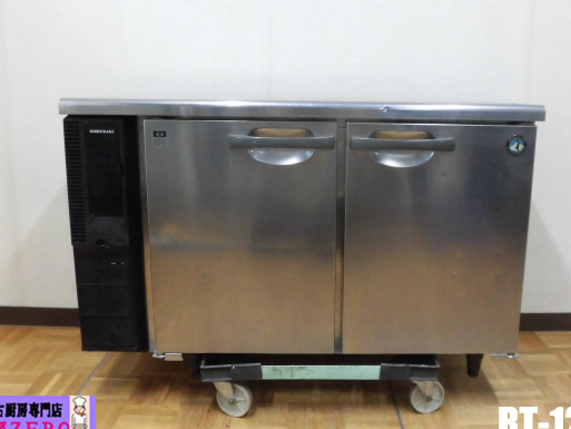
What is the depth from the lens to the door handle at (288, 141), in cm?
121.0
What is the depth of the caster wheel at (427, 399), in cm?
133.9
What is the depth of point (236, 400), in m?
1.297
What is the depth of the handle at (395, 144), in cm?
121.7
